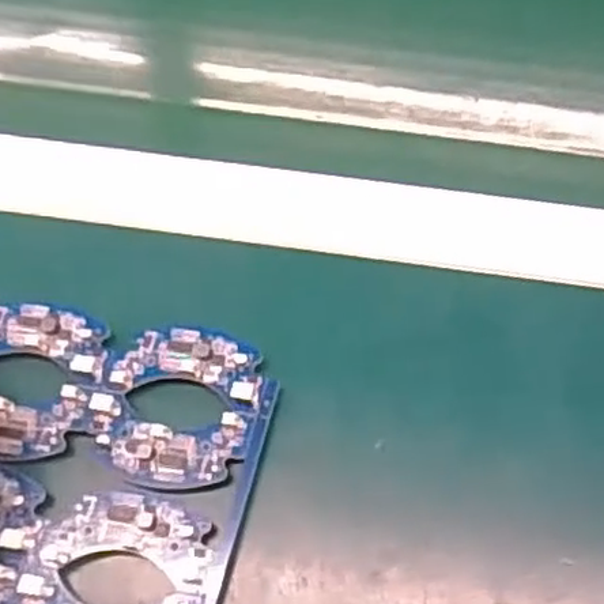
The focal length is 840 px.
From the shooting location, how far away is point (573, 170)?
1.345 ft

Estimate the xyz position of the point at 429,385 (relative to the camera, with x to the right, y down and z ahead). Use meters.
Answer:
(0.052, 0.034, 0.333)

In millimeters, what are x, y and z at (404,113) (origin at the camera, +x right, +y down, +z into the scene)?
(52, -92, 414)

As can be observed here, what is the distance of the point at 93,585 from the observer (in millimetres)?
316

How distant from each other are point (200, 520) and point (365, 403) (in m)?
0.076

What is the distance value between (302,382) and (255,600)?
8.5cm

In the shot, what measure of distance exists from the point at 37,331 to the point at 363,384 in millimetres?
135

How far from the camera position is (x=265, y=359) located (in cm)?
35.3

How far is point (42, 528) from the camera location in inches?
12.92

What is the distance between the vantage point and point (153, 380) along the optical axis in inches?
13.87

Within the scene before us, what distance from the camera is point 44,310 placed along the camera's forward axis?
37.7 centimetres

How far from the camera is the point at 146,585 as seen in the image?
31.3 centimetres

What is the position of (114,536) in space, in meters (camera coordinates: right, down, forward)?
(-0.066, 0.087, 0.324)

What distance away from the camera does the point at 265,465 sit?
331mm

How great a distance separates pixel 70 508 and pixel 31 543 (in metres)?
0.017

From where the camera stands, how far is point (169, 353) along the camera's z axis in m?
0.356
